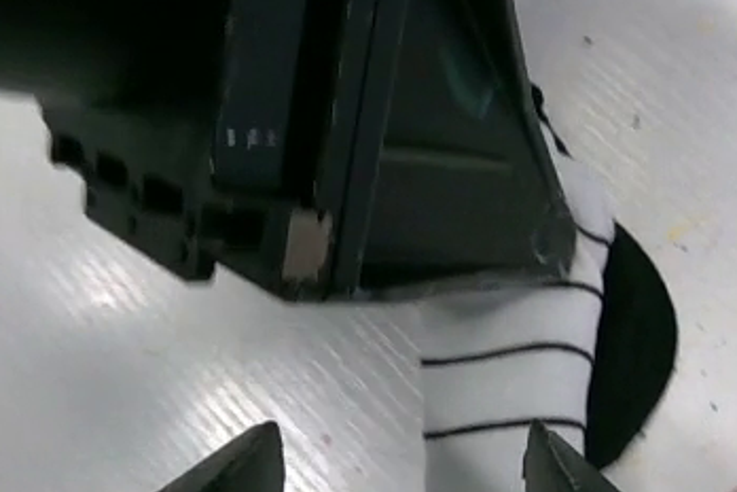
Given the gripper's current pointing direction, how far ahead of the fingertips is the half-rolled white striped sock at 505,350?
5.0 cm more.

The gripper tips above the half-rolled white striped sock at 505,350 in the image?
No.

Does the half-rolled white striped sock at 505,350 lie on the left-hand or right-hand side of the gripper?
It's right for the half-rolled white striped sock at 505,350.

